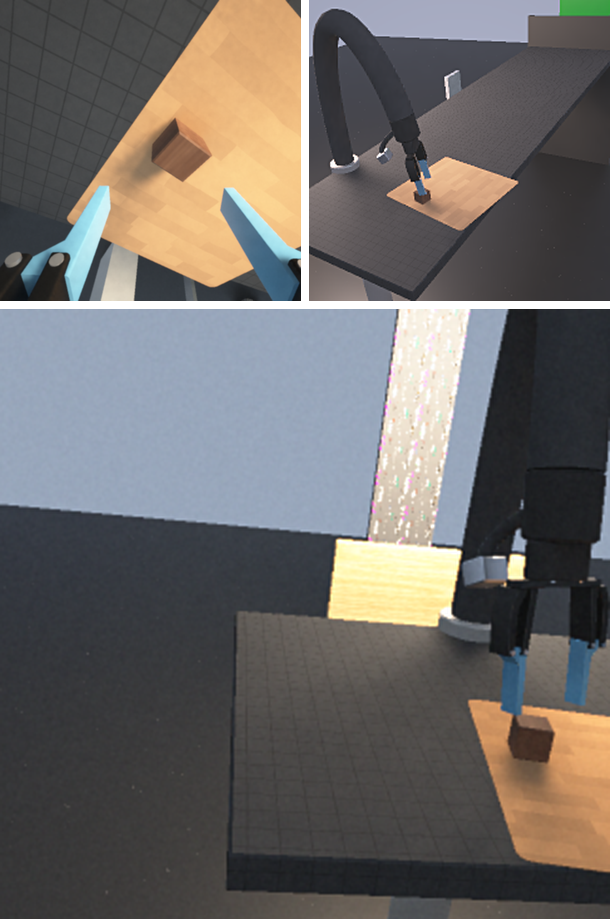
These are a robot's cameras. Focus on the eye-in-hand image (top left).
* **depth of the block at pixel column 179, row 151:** 12.0 centimetres.
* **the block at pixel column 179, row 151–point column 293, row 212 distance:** 16.2 centimetres.
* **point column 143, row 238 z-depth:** 22.0 centimetres.
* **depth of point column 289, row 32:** 11.1 centimetres.
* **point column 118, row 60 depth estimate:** 12.1 centimetres.
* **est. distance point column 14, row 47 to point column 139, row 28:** 9.0 centimetres.
